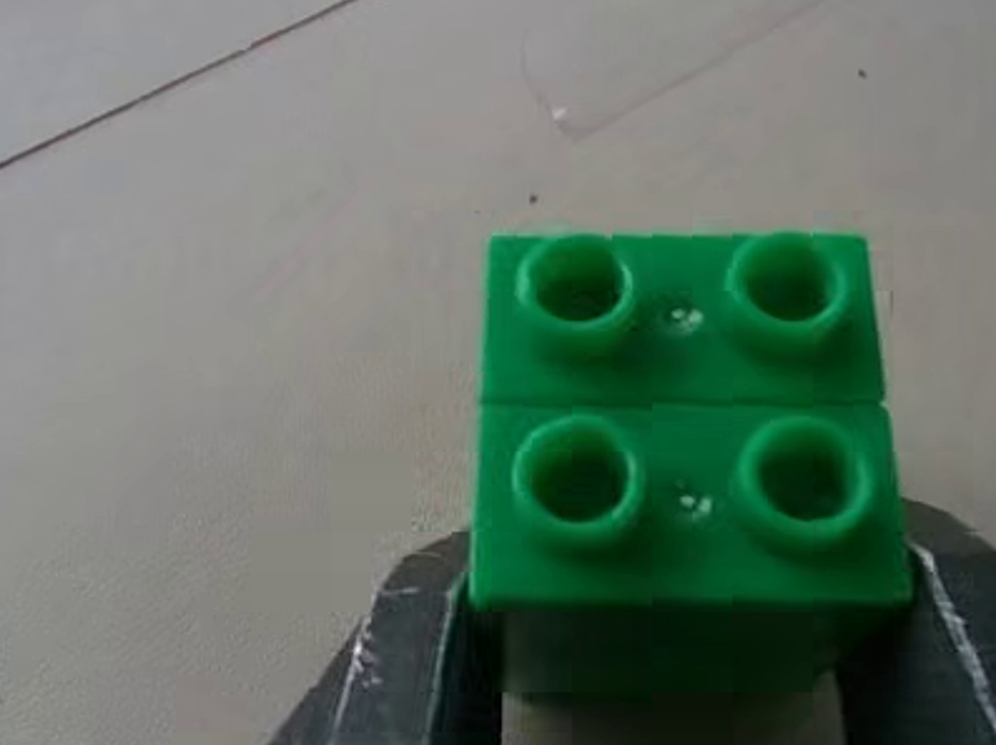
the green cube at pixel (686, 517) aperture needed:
3.3 centimetres.
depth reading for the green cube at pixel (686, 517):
7.7 centimetres.
